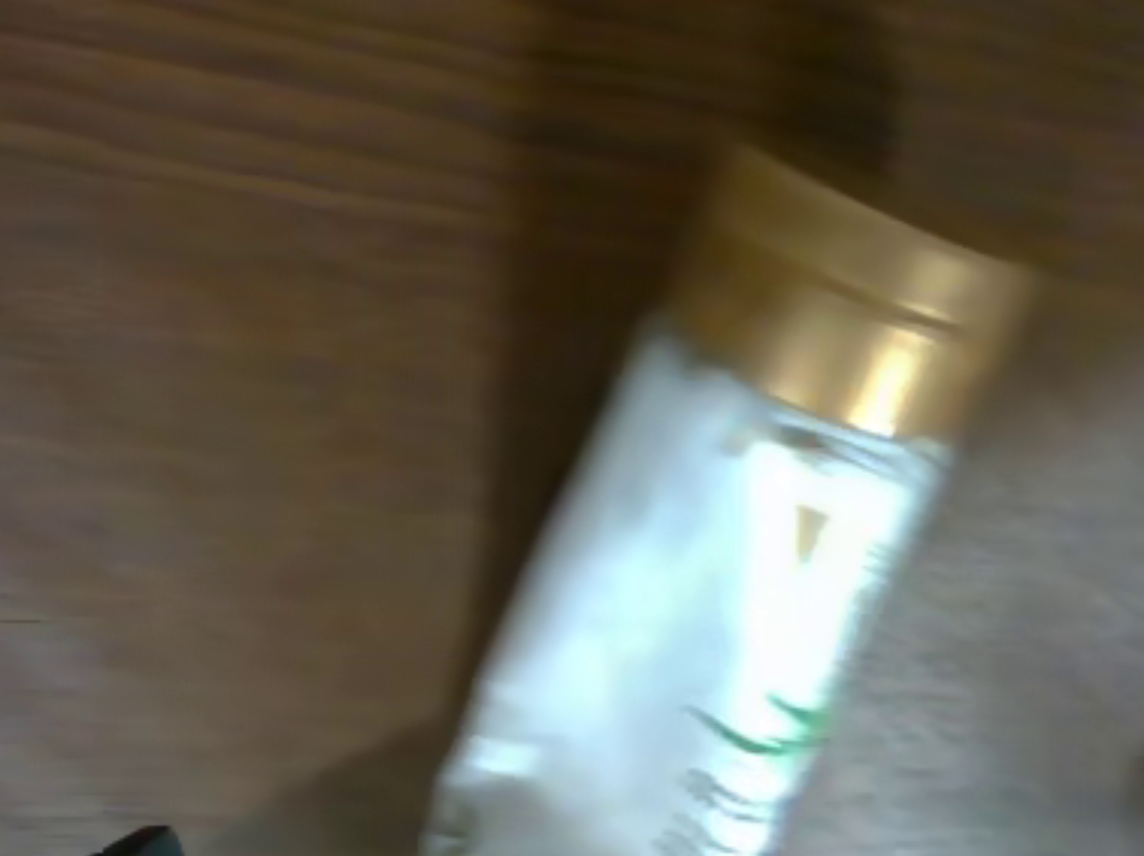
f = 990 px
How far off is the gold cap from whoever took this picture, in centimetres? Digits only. 12.2
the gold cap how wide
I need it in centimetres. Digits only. 2.6
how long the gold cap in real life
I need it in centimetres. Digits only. 4.3
